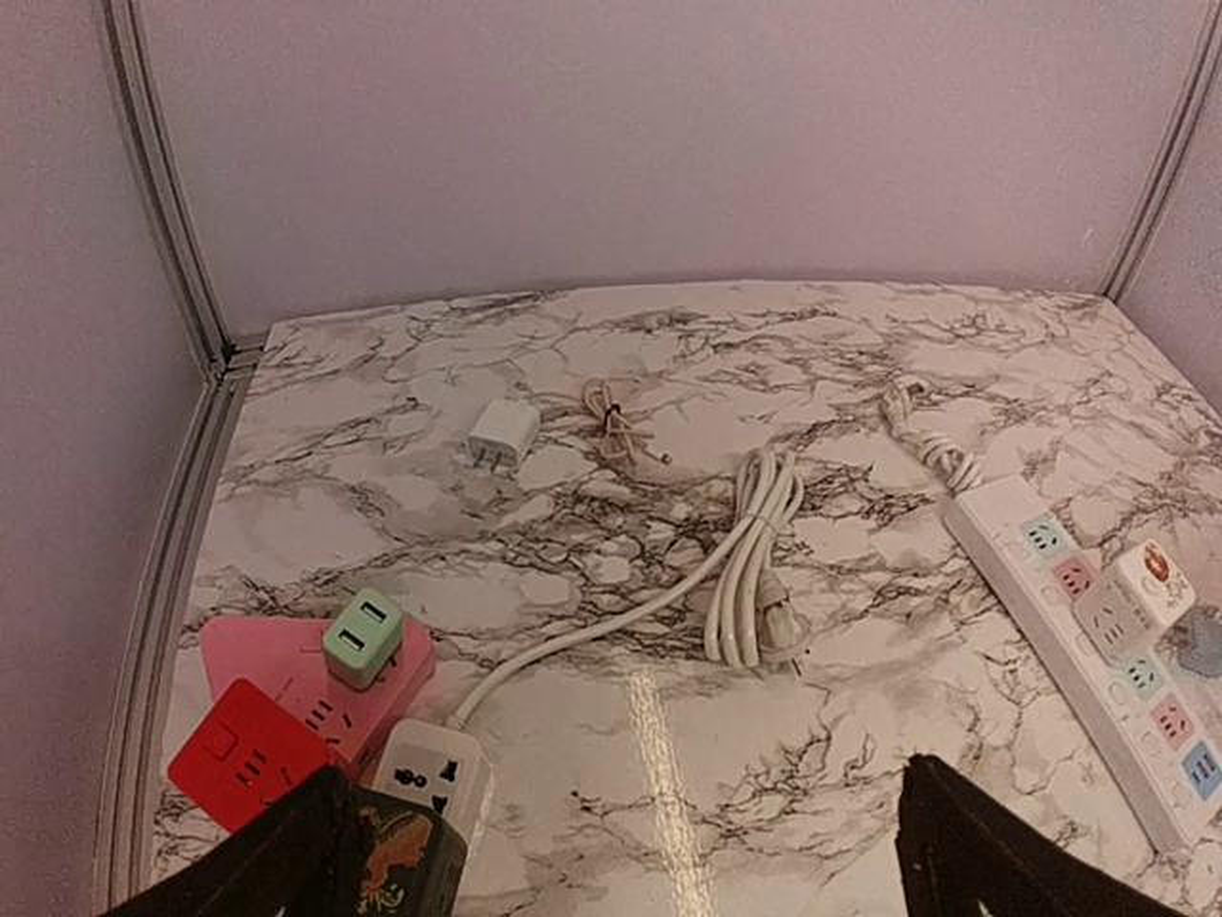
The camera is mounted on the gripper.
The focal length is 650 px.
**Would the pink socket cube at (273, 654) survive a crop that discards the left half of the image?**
no

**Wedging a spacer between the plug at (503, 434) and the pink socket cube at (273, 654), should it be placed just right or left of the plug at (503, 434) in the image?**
left

